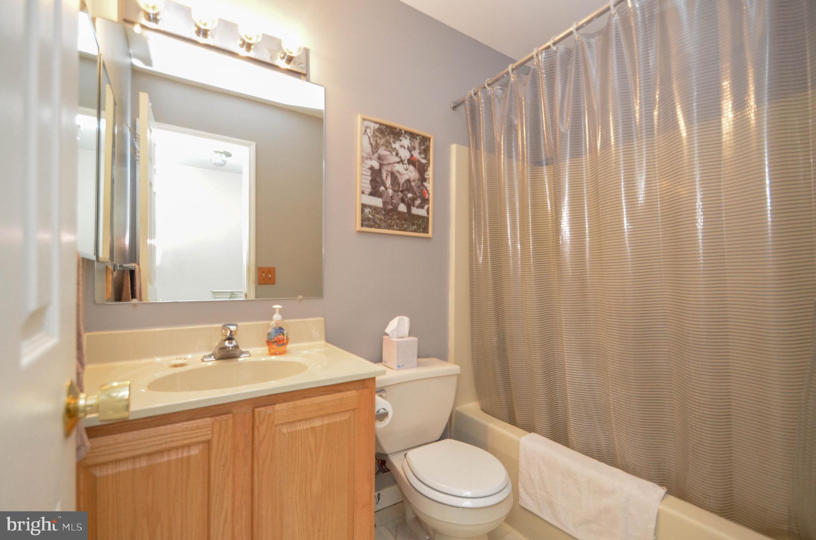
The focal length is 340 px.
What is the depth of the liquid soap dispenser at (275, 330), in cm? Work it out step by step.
Edge pixels: (277, 305), (277, 355)
Physical size ≈ 18.5 cm
Size in pixels = 355 - 305 = 50 px
Distance = focal length * physical size / size in pixels = 340 * 18.5 / 50 = 125.8 cm
